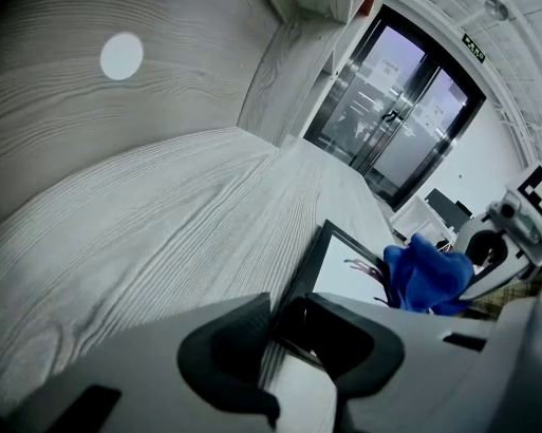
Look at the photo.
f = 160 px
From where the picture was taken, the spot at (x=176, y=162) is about 0.185 metres away.
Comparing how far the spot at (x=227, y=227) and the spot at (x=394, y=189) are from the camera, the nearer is the spot at (x=227, y=227).
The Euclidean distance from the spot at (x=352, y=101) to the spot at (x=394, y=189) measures 1.436 metres.
